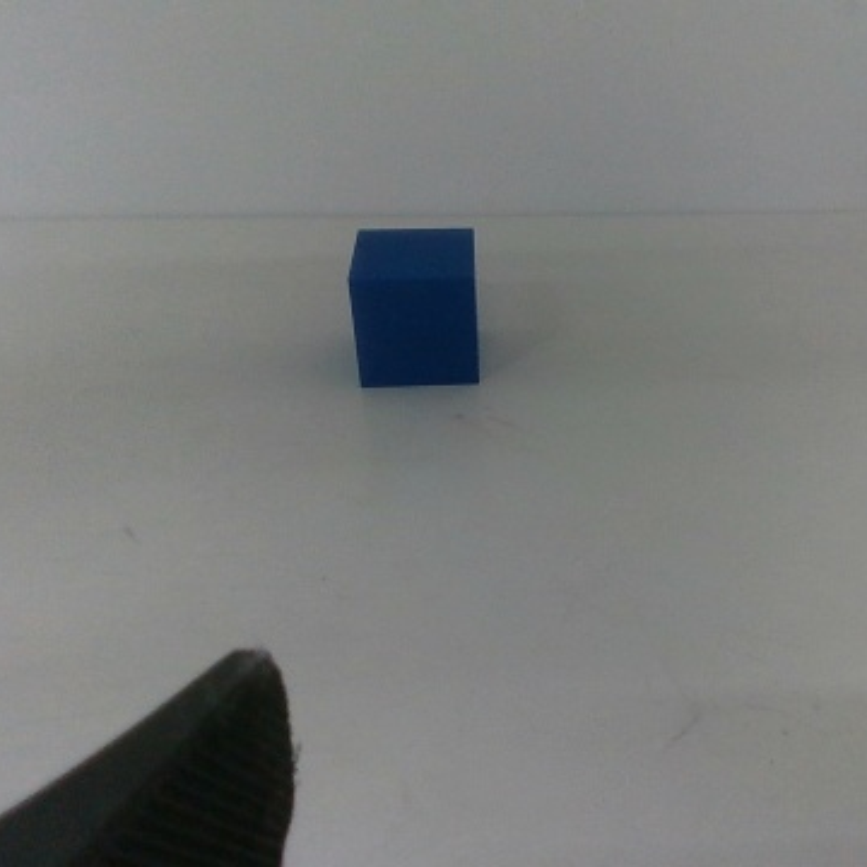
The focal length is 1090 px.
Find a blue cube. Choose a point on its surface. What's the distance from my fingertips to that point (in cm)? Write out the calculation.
Where the fingertips would meet: pixel (617, 732), depth ~ 11.9 cm
Blue cube: pixel (413, 263), depth ~ 45.3 cm
Forward = object depth - fingertip depth = 45.3 - 11.9 = 33.4 cm
Right of the fingertips ~ -6.4 cm
Down from the fingertips ~ -10.5 cm
Distance = sqrt(forward**2 + right**2 + down**2) = sqrt(33.4**2 + (-6.4)**2 + (-10.5)**2) = 35.6 cm
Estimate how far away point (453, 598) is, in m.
0.357
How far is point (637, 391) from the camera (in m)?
0.473
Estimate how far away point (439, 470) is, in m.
0.419
